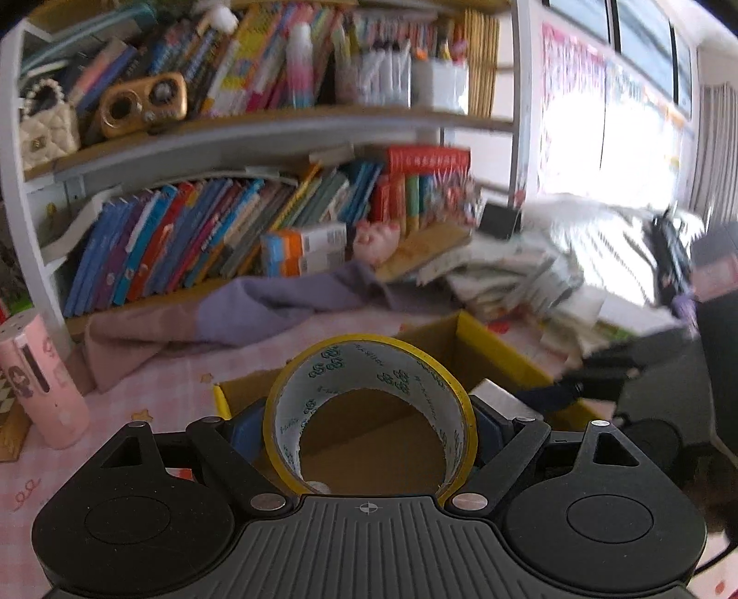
Measured from the camera, the purple cloth near (258, 304) sits behind the spot at (348, 434) by 17.3 cm.
Measured from the camera, the closer of the tape near (369, 406) and the spot at (554, 194) is the tape near (369, 406).
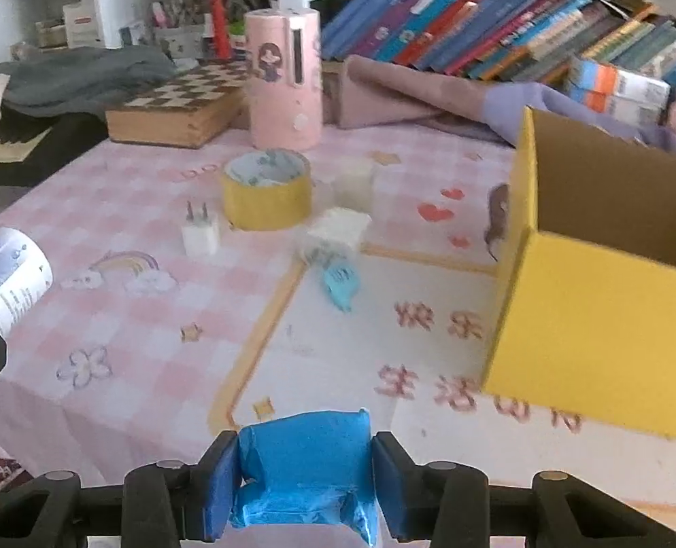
Measured from the camera, the closer of the white plug near (202, 235) and the crumpled blue packet near (304, 469) is the crumpled blue packet.
